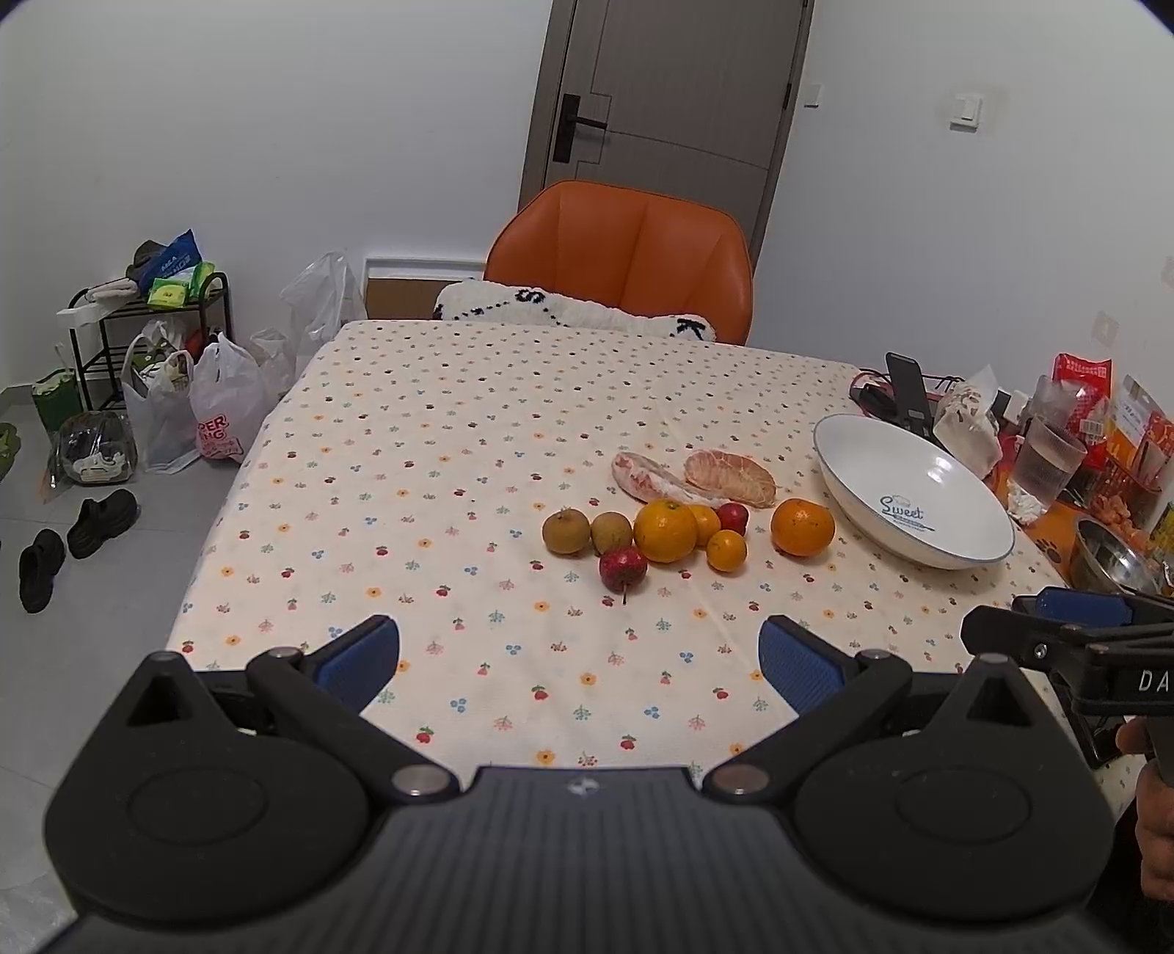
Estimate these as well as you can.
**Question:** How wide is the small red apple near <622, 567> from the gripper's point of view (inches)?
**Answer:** 1.0 inches

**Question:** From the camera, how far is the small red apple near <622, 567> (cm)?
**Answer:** 29.0 centimeters

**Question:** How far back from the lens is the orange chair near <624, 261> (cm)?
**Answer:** 93.4 centimeters

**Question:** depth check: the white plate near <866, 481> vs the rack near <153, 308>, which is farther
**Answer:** The rack

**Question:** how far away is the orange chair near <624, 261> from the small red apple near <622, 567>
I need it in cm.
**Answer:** 79.2 centimeters

